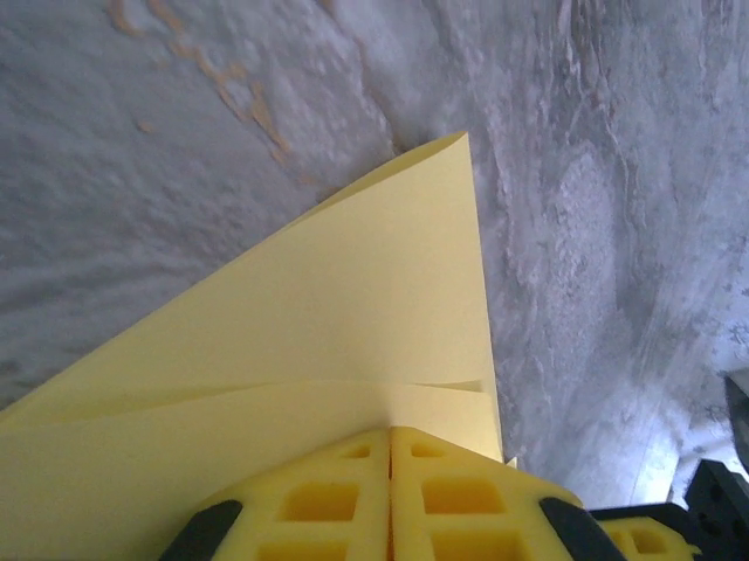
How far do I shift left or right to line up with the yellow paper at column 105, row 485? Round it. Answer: 4 cm to the left
